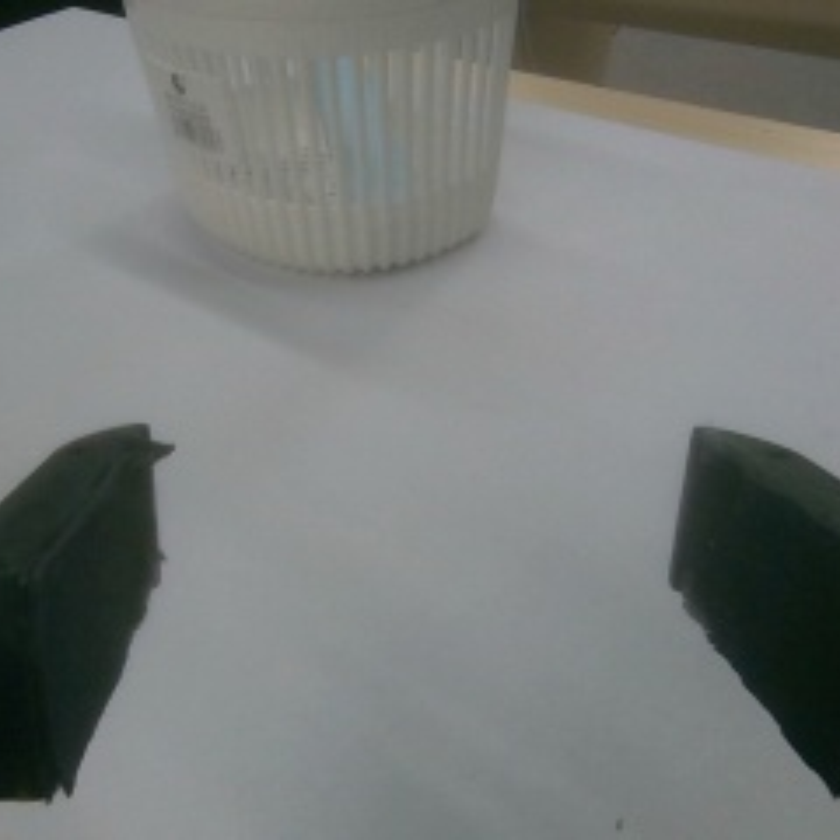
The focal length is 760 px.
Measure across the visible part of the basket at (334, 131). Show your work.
Real size ~ 12.9 cm
Edge pixels: (166, 136), (502, 136)
Size in the image = 502 - 166 = 336 px
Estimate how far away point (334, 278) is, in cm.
30.1
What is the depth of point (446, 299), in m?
0.286
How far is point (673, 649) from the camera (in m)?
0.175
